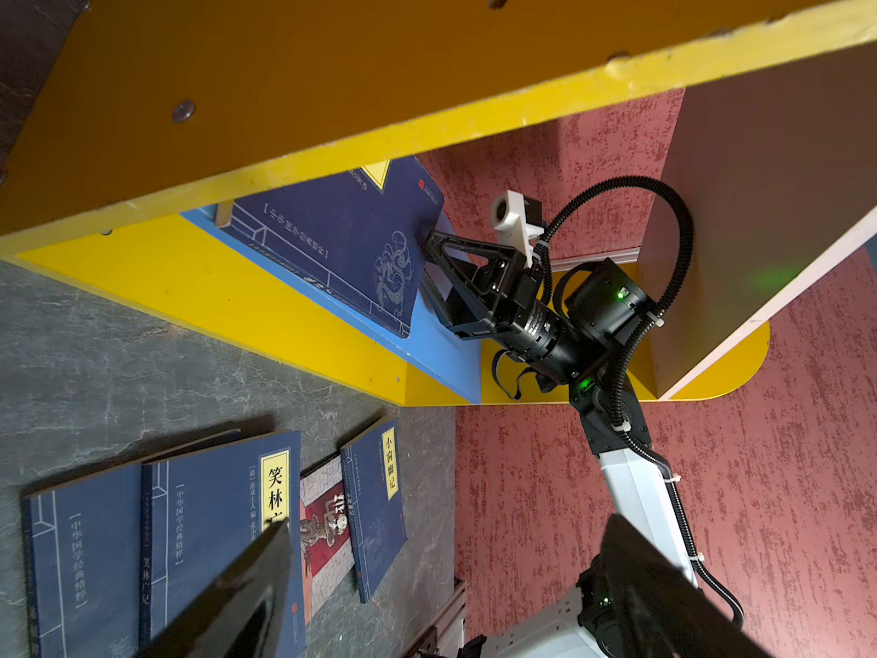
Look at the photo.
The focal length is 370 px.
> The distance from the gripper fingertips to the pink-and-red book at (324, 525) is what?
Something like 15.1 inches.
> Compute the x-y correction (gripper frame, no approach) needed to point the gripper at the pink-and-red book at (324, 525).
Move 5.3 inches left and 11.2 inches down.
